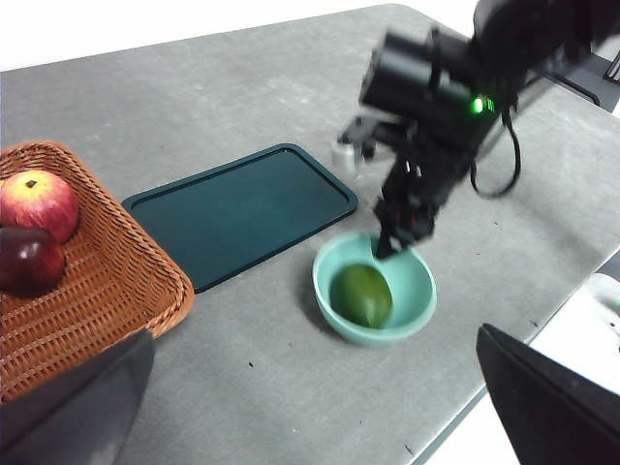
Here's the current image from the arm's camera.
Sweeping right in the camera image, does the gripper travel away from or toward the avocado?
toward
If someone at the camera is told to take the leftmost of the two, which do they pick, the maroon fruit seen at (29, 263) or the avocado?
the maroon fruit
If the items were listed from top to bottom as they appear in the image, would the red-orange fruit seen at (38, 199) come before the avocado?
yes
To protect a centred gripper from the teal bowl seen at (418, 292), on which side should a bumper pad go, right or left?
right
